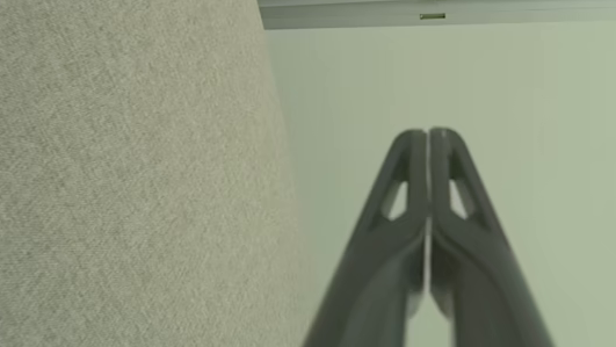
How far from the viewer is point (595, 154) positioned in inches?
30.94

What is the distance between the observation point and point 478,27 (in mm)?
727

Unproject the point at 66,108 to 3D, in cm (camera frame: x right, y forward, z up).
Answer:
(-8.8, 22.5, 2.5)

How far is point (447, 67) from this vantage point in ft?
2.55

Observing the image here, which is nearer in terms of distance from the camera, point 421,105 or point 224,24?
point 224,24

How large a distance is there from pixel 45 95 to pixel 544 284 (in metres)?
0.93

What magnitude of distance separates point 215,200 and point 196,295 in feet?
0.17

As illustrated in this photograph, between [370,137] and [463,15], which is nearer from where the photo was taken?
[463,15]

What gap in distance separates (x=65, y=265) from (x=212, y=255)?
0.385ft

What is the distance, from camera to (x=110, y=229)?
253mm

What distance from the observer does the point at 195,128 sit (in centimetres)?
31.5

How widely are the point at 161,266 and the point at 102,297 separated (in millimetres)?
42

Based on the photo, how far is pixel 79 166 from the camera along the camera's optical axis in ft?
0.77

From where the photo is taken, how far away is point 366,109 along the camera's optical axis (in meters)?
0.86

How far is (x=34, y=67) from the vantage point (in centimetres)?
20.9

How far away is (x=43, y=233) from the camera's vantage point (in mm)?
220

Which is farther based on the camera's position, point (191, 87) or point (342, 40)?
point (342, 40)

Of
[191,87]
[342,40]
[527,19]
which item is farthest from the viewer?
[342,40]

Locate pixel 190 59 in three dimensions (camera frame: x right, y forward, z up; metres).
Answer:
(-0.061, 0.311, 0.061)

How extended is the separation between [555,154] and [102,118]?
72.1cm

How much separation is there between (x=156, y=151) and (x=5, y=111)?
88 mm

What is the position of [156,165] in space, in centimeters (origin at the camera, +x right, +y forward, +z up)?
(-7.0, 28.3, 0.5)

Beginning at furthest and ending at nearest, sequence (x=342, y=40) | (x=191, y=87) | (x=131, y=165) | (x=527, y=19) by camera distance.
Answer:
1. (x=342, y=40)
2. (x=527, y=19)
3. (x=191, y=87)
4. (x=131, y=165)
